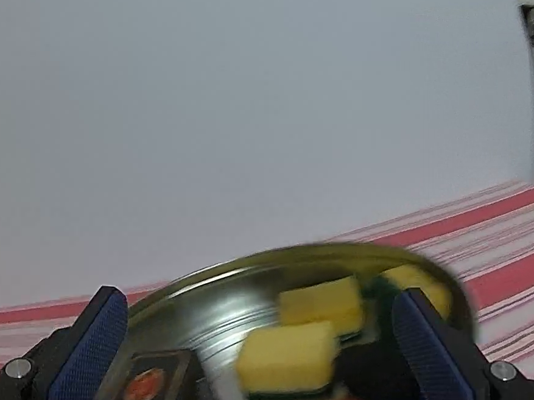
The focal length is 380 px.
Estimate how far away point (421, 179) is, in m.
0.559
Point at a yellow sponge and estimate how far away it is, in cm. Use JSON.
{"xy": [337, 302], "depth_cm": 29.4}
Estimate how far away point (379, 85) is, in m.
0.523
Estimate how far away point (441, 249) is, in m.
0.400
